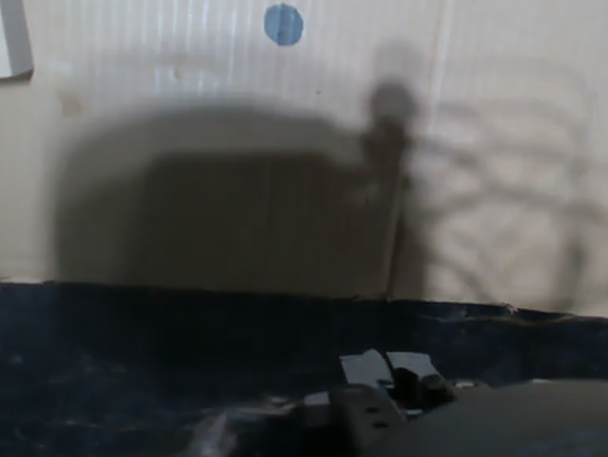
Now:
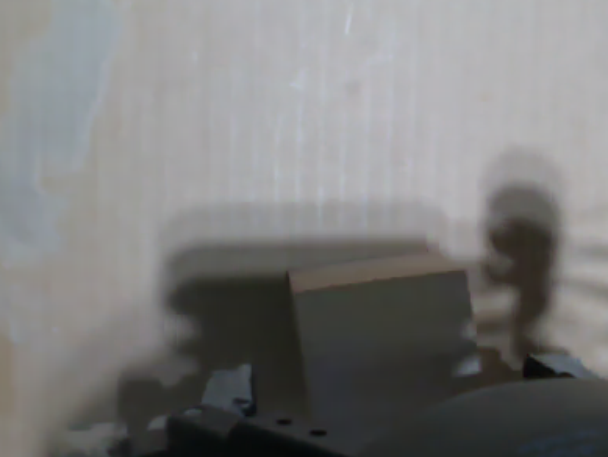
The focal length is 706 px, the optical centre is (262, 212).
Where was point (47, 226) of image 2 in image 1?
out of view
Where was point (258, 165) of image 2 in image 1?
out of view
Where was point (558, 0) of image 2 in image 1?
out of view
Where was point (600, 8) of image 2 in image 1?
out of view
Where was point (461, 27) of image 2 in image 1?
out of view
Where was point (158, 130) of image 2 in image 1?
out of view
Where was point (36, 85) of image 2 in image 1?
out of view
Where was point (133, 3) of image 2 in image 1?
out of view
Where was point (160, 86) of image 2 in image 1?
out of view
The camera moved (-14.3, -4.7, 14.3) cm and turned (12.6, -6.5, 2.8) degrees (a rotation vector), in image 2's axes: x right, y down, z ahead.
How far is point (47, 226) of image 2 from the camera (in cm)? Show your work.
Same point in image 1: out of view, so can't triangulate
Depth: about 25.1 cm
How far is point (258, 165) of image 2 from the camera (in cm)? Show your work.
Same point in image 1: out of view, so can't triangulate
Depth: about 24.9 cm
